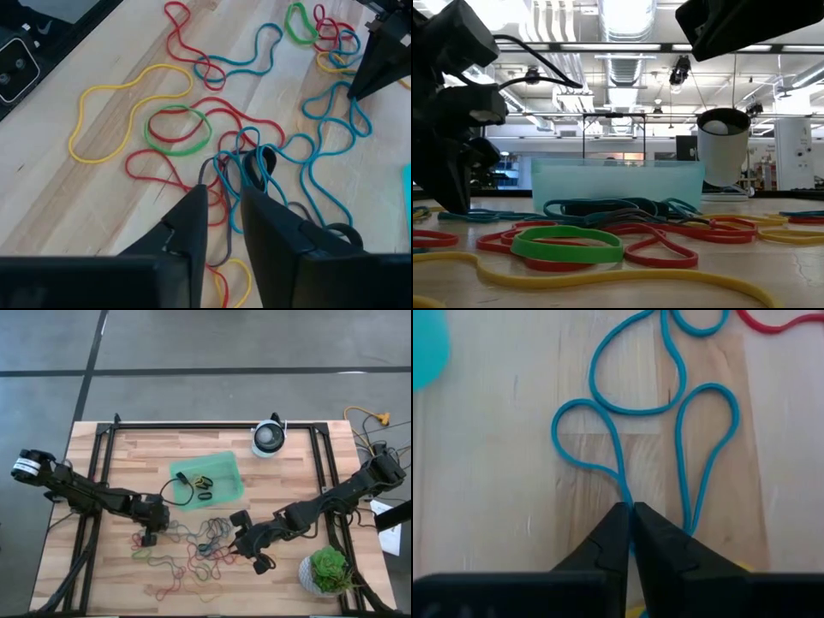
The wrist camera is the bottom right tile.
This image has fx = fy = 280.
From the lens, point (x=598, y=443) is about 4.1 in away.
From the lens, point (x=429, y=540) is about 3.5 in away.
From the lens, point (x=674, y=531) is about 3.2 in away.
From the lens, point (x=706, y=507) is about 4.3 in away.
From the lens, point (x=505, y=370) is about 4.1 in away.
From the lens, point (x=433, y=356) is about 3.8 in away.
